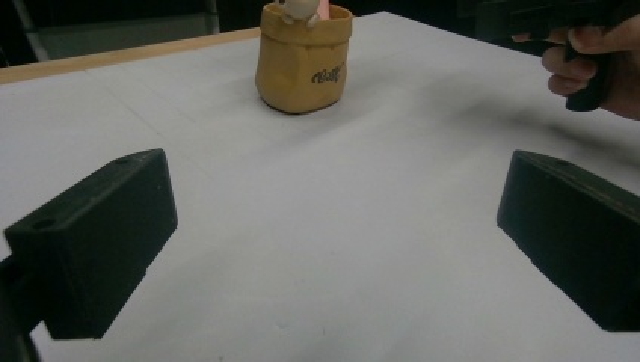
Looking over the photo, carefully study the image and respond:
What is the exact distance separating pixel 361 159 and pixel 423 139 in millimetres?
67

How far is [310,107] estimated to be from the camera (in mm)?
289

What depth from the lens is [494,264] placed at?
180mm

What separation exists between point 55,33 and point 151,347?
5.498 ft

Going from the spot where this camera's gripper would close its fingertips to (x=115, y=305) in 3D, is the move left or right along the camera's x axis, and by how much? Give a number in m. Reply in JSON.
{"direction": "left", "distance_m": 0.045}

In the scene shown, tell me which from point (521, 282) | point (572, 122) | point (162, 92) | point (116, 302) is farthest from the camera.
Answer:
point (572, 122)

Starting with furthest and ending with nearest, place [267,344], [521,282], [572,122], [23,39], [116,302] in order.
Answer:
[23,39]
[572,122]
[521,282]
[267,344]
[116,302]

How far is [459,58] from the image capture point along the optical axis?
1.530 feet

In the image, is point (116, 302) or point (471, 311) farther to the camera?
point (471, 311)

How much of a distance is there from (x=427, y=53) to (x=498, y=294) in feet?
1.27

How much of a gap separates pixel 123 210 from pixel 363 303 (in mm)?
119

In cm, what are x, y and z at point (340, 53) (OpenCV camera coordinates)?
(1.7, -11.0, 28.0)

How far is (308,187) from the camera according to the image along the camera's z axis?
0.22m

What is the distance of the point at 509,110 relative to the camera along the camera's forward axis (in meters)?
0.34

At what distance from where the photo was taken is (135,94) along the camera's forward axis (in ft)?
0.96

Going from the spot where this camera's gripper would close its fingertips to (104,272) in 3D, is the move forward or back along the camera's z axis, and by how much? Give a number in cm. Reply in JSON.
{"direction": "back", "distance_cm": 4.7}

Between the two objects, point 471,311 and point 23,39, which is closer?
point 471,311

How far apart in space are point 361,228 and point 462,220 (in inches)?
2.61

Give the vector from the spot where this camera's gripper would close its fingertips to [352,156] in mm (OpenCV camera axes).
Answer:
(20, -15, 142)

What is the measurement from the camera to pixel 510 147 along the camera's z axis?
0.28 metres

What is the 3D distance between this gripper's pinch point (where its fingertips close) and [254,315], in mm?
82

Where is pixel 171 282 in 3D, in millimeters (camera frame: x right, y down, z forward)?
(-70, 48, 154)

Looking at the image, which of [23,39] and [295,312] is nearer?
[295,312]

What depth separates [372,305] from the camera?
0.505ft

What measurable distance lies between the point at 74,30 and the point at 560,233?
1782 mm

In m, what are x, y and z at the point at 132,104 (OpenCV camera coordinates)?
(-0.161, -0.066, 0.279)

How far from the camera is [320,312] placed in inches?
5.87
